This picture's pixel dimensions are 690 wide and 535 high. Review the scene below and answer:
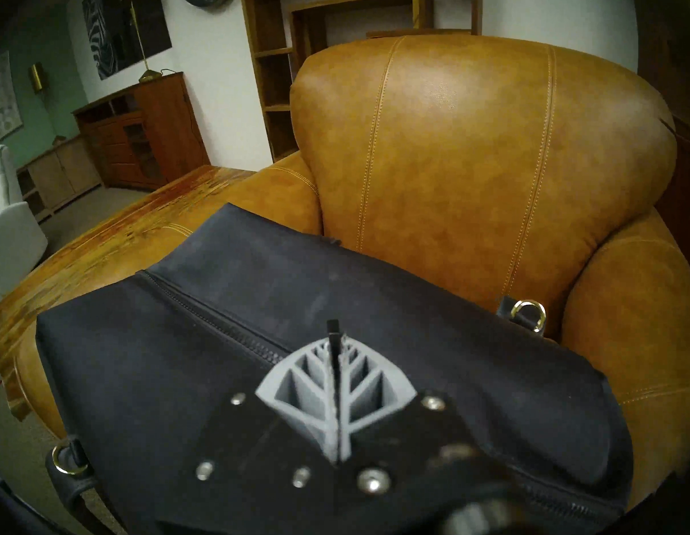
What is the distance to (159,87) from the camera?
1.772m

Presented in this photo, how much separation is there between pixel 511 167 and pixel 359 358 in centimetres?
44.8

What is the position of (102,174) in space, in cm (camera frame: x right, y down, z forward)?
(-271.2, -105.3, 264.4)

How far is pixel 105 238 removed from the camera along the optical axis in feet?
2.903

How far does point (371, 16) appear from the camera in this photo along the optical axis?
3.950 feet

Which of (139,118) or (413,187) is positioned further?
(139,118)

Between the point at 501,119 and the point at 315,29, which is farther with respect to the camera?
the point at 315,29

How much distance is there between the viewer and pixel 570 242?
0.413 m

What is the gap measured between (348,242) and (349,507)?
1.796ft

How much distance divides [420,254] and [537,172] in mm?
229

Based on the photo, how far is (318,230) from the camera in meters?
0.632

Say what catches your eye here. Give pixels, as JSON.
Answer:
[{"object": "black fabric bag", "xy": [249, 274]}, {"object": "zipper", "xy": [210, 311]}]

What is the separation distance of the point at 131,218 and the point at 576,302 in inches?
54.02

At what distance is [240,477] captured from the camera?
0.166 ft

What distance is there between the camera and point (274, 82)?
4.890 ft

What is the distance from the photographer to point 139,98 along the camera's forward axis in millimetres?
1716

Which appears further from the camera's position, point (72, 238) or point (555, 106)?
point (72, 238)

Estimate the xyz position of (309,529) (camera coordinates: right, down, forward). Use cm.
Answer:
(-0.6, 4.5, 4.0)
